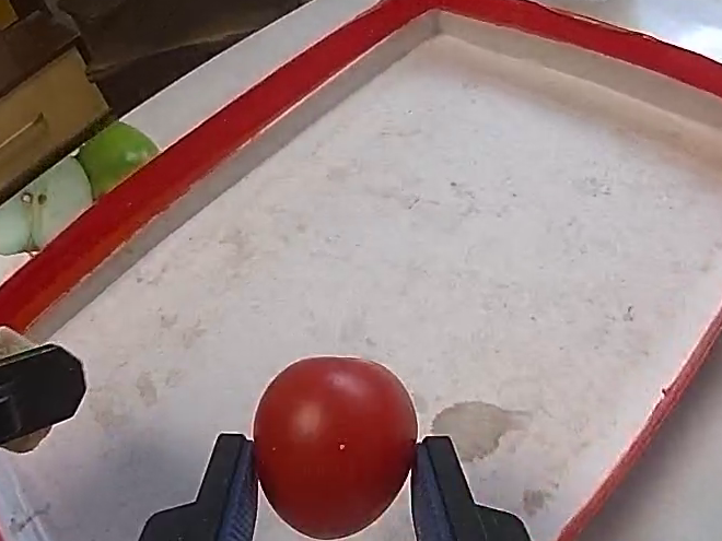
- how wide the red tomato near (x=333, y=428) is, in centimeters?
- Around 2.8 cm across.
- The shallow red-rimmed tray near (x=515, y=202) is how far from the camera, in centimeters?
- About 23.9 cm from the camera.
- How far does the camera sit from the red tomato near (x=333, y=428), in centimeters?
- 11.2 cm from the camera.
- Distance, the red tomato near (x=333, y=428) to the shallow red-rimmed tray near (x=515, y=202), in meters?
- Roughly 0.153 m in a straight line.
